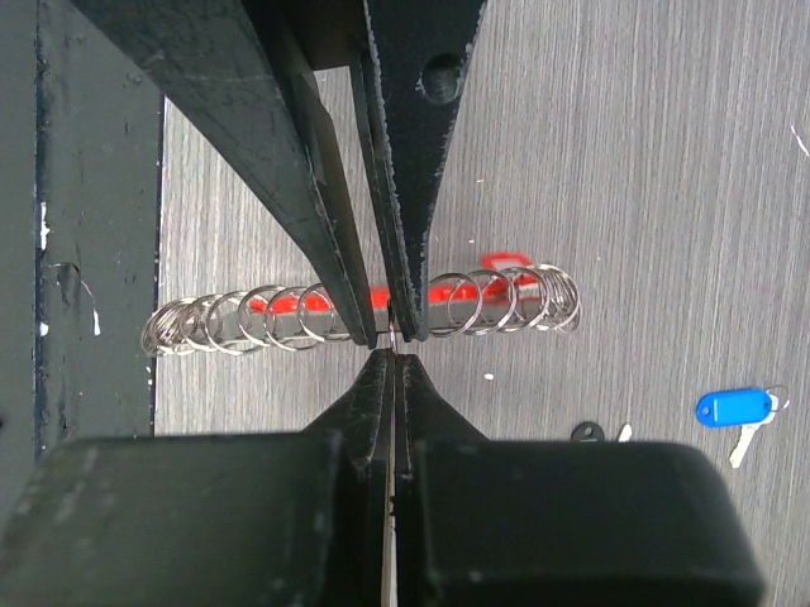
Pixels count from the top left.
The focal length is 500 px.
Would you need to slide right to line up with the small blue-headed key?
Yes.
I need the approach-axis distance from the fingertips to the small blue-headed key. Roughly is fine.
Roughly 7 cm.
